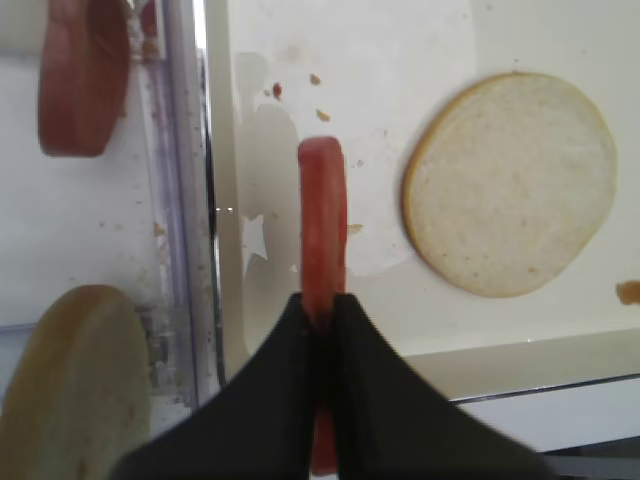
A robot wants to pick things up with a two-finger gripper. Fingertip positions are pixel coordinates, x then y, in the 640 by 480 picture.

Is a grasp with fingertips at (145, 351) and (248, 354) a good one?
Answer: No

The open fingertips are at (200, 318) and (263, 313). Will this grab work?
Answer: No

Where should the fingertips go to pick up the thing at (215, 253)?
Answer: [[180, 212], [247, 209]]

